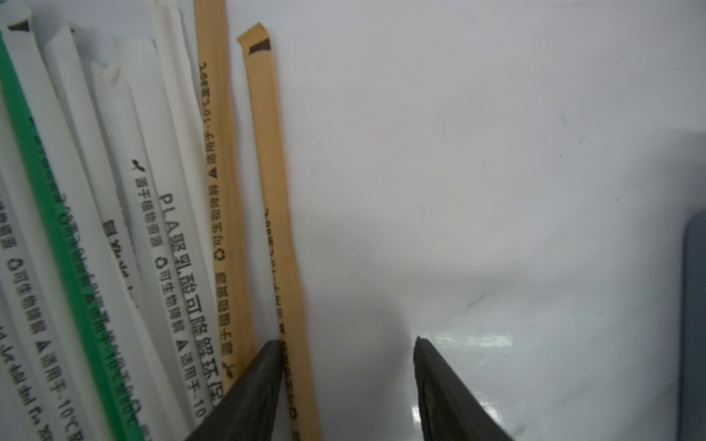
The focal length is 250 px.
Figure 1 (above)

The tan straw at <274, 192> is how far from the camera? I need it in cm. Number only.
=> 10.1
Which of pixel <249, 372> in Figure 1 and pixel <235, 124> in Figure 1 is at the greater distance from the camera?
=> pixel <235, 124> in Figure 1
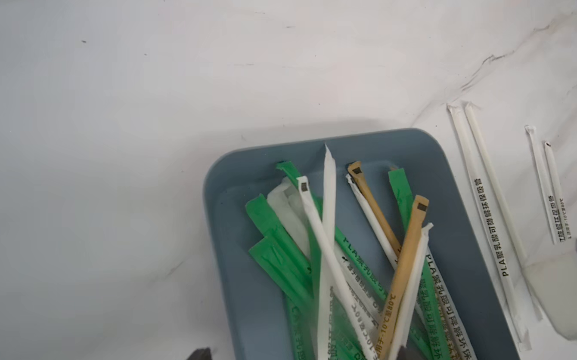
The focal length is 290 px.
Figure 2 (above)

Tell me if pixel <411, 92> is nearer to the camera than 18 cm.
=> No.
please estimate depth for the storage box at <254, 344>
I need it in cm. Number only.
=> 17.4
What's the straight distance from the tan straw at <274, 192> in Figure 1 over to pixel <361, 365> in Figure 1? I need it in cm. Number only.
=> 7.5
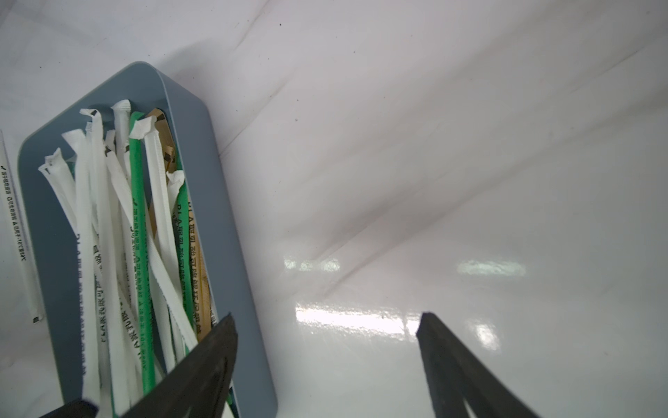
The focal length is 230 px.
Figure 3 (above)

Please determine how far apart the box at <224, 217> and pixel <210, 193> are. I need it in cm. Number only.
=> 1.9
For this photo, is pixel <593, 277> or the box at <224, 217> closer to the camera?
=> pixel <593, 277>
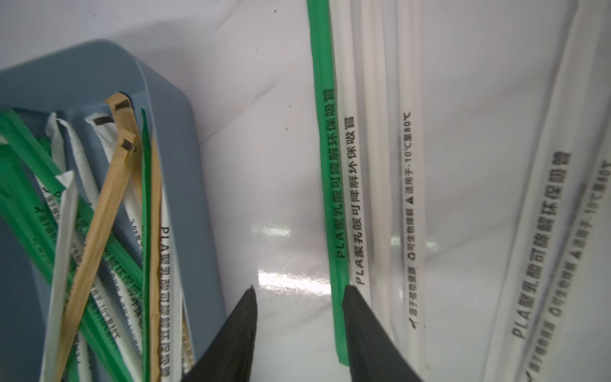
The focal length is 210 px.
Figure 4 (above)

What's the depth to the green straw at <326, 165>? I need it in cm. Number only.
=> 12.9
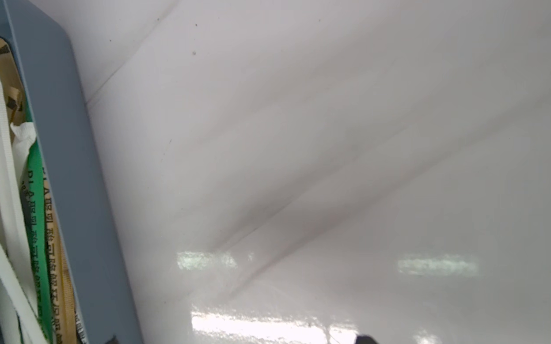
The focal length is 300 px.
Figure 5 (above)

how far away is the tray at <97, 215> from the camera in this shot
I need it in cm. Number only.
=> 14.2
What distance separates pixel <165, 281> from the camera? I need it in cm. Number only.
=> 15.1
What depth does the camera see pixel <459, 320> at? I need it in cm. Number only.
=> 12.9
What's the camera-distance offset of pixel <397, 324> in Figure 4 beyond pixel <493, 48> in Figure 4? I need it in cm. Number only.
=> 2.0
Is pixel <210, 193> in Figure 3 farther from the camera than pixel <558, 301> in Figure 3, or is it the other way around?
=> pixel <210, 193> in Figure 3
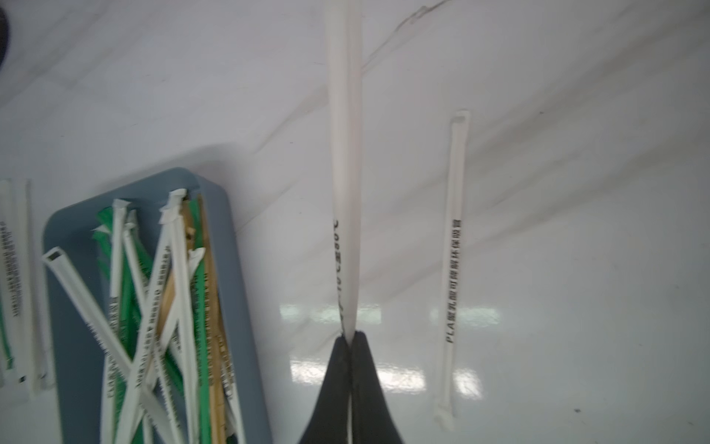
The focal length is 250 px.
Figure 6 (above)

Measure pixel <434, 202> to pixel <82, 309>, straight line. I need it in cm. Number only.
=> 33.7
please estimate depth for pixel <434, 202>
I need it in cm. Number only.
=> 20.5
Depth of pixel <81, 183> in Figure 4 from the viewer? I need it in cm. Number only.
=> 15.0
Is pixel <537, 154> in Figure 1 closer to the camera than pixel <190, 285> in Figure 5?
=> Yes.
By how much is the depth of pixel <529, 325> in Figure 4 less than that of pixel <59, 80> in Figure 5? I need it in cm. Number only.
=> 2.7
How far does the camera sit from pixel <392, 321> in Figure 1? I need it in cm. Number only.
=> 10.3
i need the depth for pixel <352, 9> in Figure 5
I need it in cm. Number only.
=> 13.7
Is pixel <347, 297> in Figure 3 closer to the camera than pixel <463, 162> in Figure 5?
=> No.
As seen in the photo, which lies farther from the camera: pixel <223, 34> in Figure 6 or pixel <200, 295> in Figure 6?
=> pixel <223, 34> in Figure 6
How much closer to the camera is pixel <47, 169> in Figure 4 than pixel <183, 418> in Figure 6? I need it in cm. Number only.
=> 8.9
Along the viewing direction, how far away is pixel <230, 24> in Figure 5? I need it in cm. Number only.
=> 14.5
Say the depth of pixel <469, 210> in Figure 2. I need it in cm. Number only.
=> 26.9
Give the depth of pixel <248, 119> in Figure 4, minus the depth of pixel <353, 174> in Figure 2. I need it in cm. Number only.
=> -9.8
